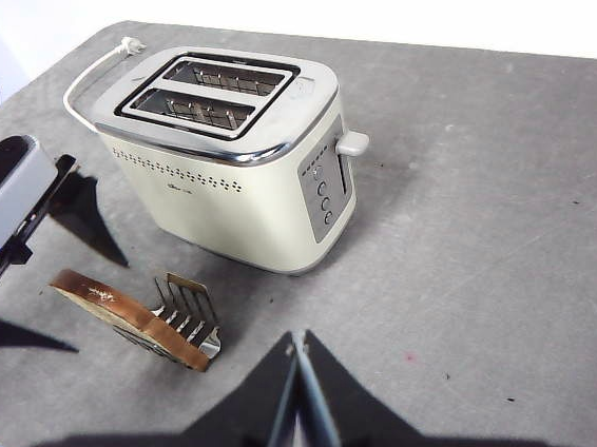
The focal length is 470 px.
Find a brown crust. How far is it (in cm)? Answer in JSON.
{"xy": [92, 294], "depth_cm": 36.3}
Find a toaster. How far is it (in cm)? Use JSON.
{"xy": [232, 142], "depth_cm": 40.1}
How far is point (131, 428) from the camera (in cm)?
45.2
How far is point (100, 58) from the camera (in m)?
0.97
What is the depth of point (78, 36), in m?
1.21
